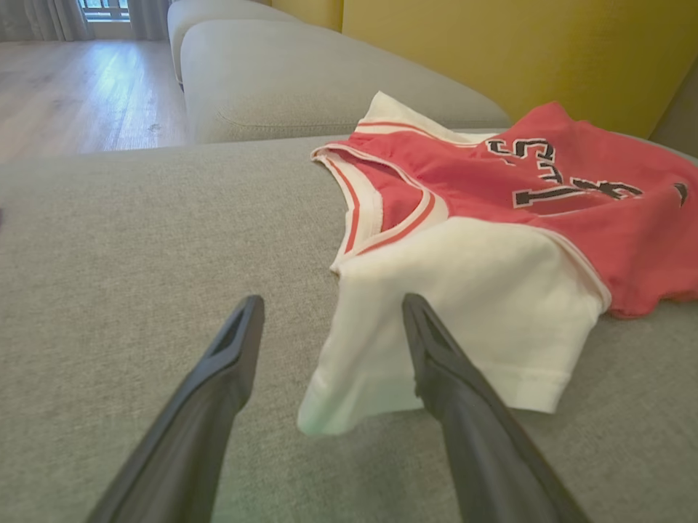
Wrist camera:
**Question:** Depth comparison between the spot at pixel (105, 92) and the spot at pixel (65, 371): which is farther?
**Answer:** spot at pixel (105, 92)

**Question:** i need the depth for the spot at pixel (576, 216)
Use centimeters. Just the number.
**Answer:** 20.4

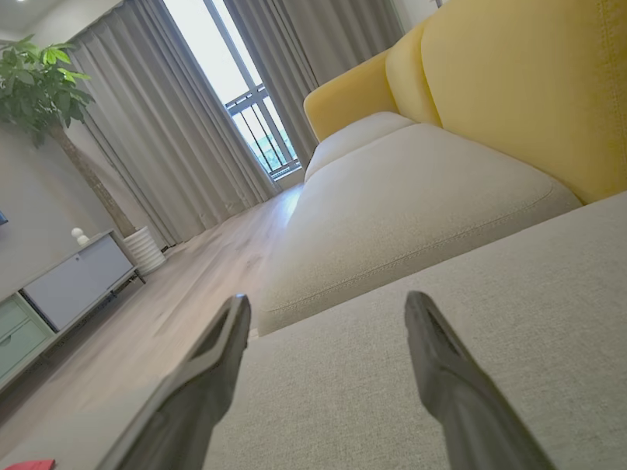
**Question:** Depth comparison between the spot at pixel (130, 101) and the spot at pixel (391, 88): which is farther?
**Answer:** spot at pixel (130, 101)

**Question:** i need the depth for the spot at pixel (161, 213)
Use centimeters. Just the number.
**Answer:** 403.1

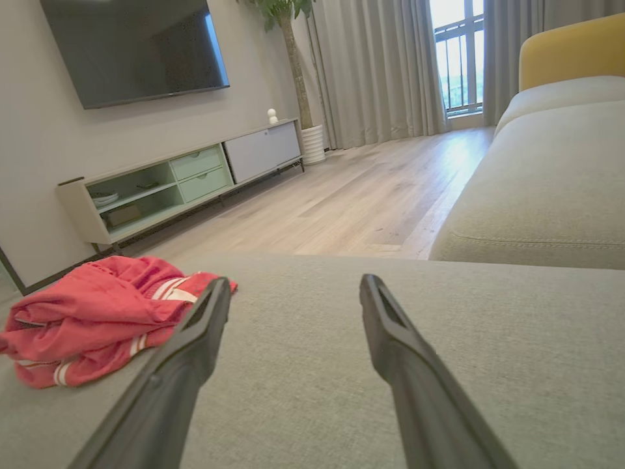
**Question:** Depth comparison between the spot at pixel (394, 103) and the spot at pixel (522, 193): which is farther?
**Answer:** spot at pixel (394, 103)

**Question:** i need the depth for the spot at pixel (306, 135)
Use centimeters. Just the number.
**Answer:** 331.1

